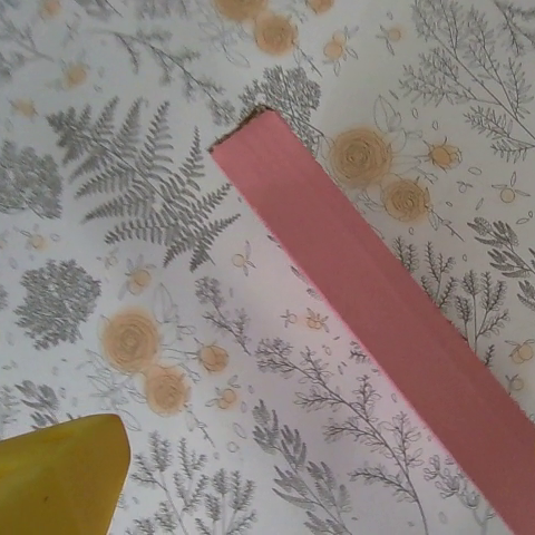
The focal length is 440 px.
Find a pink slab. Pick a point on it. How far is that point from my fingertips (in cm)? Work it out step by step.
Where the fingertips would meet: pixel (333, 432), depth ≈ 9.3 cm
Pink slab: pixel (419, 350), depth ≈ 15.1 cm
Ahead = object depth - fingertip depth = 15.1 - 9.3 = 5.8 cm
Right of the fingertips ≈ 3.1 cm
Down from the fingertips ≈ -0.7 cm
Total distance = sqrt(ahead^2 + right^2 + down^2) = sqrt(5.8^2 + 3.1^2 + (-0.7)^2) = 6.6 cm
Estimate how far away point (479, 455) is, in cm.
14.8
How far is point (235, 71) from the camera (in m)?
0.300
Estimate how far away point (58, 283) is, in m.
0.295
